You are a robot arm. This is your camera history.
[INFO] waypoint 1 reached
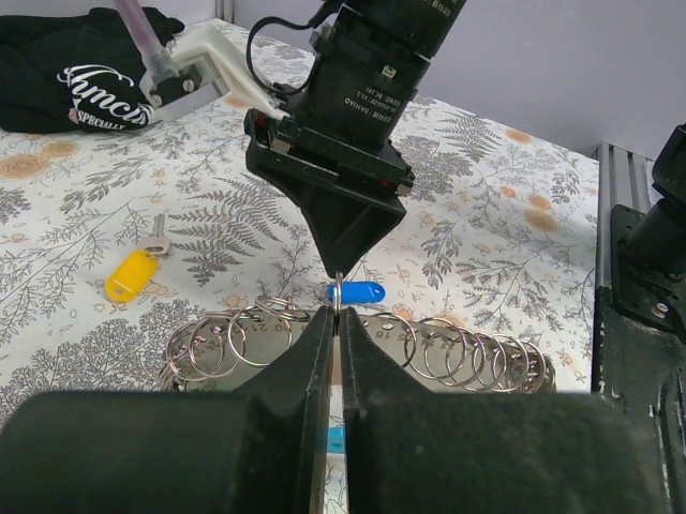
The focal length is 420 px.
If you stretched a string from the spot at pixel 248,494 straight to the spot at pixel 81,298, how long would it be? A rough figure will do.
0.31 metres
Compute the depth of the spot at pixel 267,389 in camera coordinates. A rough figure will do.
0.08 metres
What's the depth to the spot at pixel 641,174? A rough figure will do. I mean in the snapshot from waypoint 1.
0.61 metres
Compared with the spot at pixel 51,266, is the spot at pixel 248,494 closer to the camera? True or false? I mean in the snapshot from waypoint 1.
true
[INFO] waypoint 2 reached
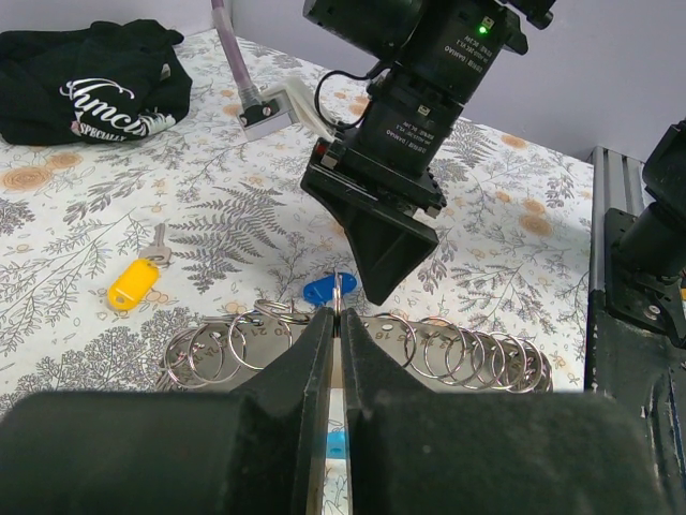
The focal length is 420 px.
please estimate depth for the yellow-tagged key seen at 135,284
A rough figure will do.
0.31 metres
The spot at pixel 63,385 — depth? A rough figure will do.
0.26 metres
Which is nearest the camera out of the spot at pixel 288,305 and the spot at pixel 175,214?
the spot at pixel 288,305
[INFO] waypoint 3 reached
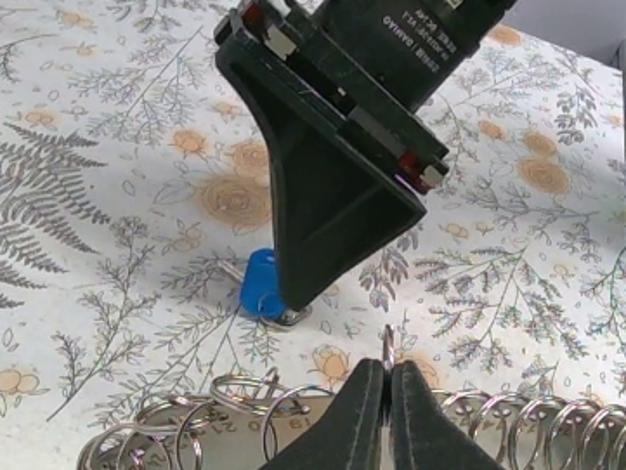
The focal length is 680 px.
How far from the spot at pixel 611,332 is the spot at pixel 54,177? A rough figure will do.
0.31 metres
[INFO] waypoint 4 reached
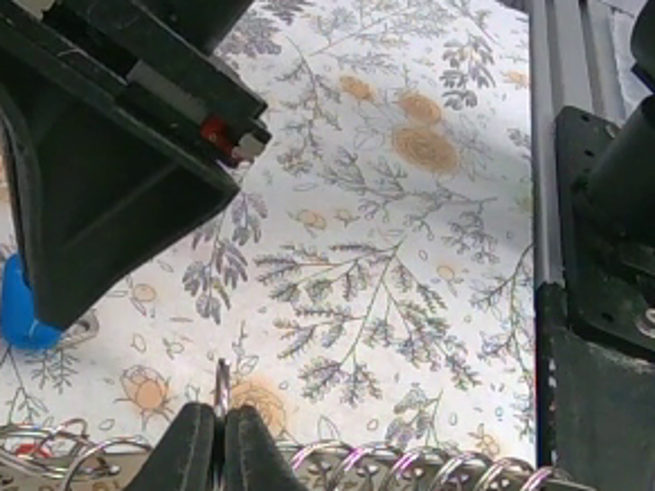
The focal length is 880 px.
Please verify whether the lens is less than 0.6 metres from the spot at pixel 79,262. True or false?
true
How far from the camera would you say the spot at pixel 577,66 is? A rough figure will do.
0.63 metres
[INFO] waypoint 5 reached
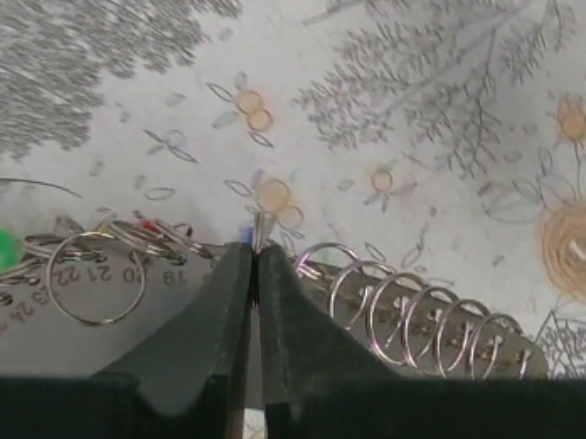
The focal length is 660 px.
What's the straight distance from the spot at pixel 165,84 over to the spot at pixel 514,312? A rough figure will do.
0.16 metres
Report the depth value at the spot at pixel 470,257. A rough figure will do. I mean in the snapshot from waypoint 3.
0.38 metres
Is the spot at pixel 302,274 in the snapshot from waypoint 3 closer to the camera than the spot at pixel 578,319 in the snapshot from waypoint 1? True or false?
true
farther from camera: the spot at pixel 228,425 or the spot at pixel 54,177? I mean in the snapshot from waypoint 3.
the spot at pixel 54,177
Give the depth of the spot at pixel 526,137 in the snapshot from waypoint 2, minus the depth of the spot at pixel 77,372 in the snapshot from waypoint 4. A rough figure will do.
0.41 metres
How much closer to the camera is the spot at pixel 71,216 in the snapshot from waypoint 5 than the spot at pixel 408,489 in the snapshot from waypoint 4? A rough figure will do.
0.08 metres
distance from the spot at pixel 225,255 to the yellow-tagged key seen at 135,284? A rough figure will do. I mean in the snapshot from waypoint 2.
0.08 metres
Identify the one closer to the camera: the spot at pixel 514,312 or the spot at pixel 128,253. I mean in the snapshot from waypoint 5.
the spot at pixel 128,253
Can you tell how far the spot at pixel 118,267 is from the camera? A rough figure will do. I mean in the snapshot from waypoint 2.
0.33 metres
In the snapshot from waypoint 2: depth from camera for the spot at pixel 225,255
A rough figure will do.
0.36 metres
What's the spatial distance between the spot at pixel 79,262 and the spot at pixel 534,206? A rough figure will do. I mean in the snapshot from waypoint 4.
0.29 metres
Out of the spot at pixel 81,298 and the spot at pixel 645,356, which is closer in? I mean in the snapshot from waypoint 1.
the spot at pixel 81,298
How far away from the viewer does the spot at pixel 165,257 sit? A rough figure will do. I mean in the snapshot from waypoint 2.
0.34 metres
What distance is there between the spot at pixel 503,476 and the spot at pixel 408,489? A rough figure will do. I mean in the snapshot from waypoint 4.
0.04 metres
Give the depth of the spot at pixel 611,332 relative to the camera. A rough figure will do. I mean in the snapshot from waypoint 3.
0.36 metres
